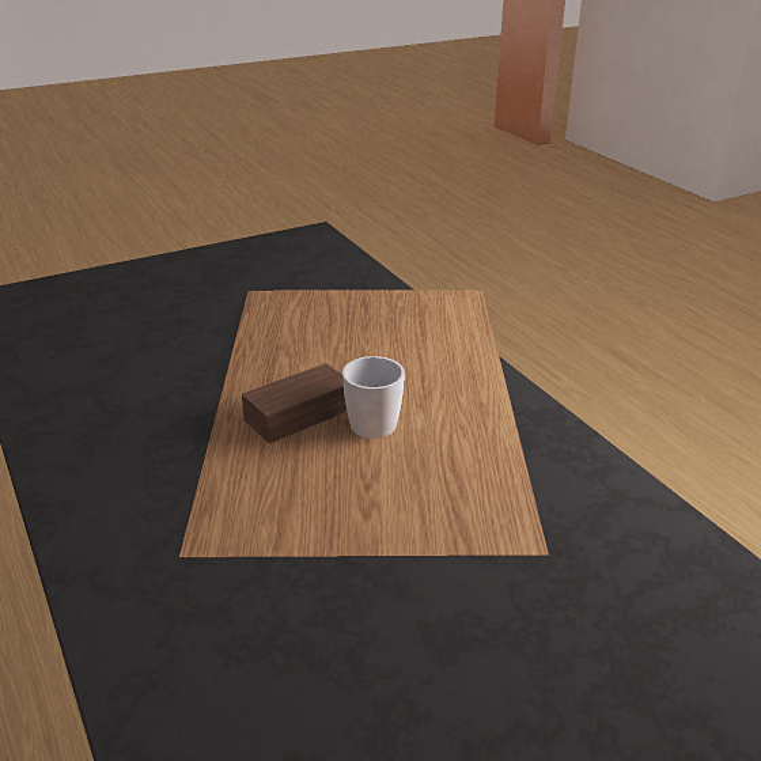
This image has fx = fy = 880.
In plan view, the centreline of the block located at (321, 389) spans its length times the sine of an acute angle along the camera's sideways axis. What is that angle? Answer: 53°
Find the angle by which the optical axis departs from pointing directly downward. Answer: 58°
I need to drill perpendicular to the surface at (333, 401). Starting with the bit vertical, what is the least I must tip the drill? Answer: 90°
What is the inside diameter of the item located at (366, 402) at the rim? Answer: 6.2 centimeters
